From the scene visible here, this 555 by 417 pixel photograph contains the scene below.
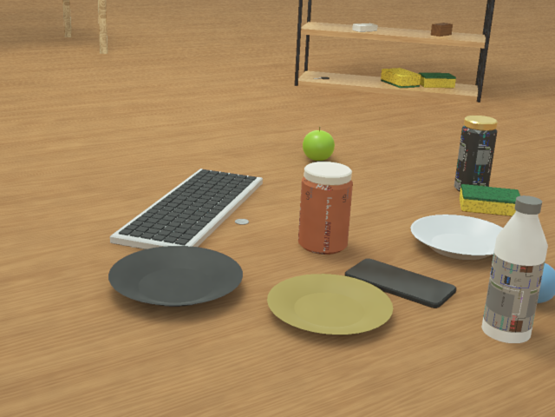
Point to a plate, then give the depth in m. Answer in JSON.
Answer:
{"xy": [175, 275], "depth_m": 1.063}

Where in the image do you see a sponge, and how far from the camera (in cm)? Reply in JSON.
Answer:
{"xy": [488, 200], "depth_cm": 134.5}

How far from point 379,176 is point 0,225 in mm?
729

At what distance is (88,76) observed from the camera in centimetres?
228.7

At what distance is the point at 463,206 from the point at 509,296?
45.4cm

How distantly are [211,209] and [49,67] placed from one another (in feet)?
4.454

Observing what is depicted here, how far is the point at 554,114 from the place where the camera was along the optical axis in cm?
210.5

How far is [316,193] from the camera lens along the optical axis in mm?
1124

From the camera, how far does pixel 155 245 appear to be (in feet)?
3.738

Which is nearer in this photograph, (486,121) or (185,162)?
(486,121)

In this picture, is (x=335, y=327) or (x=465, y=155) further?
(x=465, y=155)

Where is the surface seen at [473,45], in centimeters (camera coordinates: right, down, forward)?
(56.1, -46.5, 215.4)

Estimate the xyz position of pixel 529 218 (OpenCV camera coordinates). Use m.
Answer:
(0.300, 0.012, 0.898)

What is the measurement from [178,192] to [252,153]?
333 millimetres

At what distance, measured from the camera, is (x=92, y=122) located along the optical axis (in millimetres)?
1812

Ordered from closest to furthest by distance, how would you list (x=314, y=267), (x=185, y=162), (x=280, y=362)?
(x=280, y=362), (x=314, y=267), (x=185, y=162)

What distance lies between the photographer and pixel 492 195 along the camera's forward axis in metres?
1.358

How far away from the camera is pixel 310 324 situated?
0.941 metres

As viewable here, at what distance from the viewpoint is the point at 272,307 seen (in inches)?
38.17
